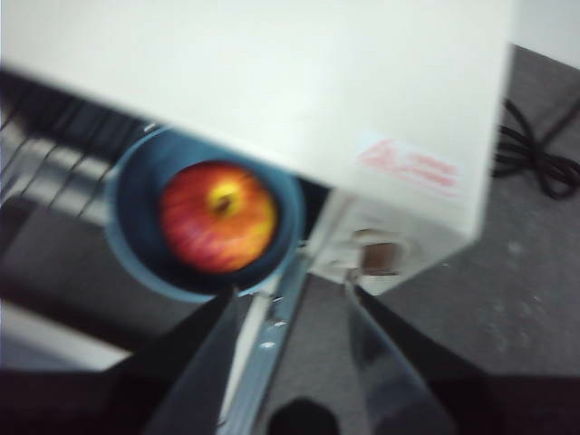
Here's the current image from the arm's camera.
What distance along the pointing axis separates the jaws from the dark-red apple @ <217, 216>?
(1) 0.11 m
(2) 0.23 m
(3) 0.98 m
(4) 0.47 m
Answer: 1
What's the sideways correction so the jaws line up with the dark-red apple @ <217, 216>?
(1) right: 0.05 m
(2) left: 0.05 m
Answer: 2
